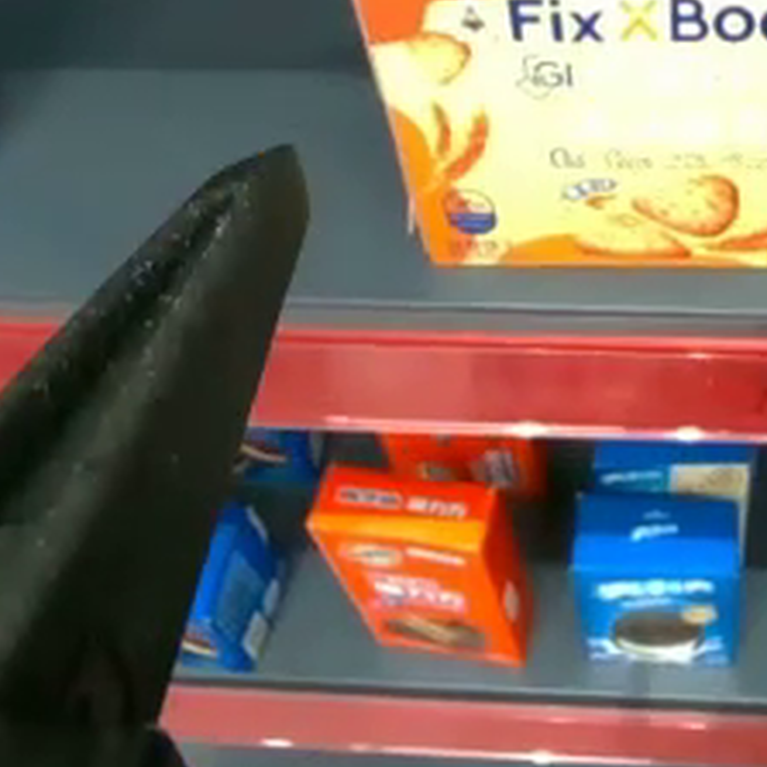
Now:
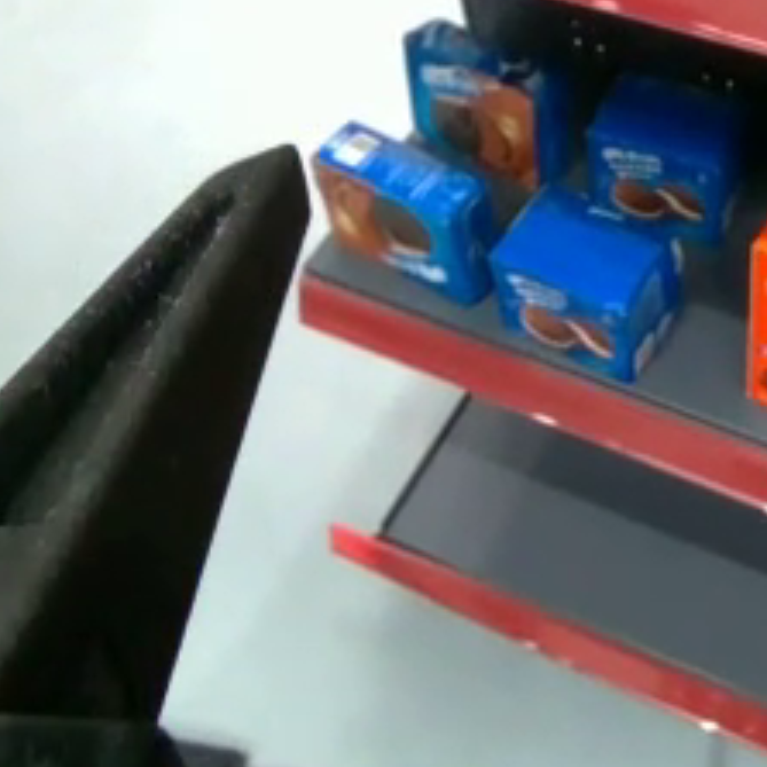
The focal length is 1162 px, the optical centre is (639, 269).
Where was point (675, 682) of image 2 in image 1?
out of view
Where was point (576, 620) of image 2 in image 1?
out of view
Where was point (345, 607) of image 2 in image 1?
out of view
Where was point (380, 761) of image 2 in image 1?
out of view
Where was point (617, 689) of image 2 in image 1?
out of view
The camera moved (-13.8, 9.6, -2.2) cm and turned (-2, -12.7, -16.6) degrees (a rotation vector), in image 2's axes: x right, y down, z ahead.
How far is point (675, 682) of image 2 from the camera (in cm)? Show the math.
Same point in image 1: out of view, so can't triangulate
Estimated depth ~ 113.2 cm
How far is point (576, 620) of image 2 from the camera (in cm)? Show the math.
Same point in image 1: out of view, so can't triangulate
Estimated depth ~ 116.2 cm
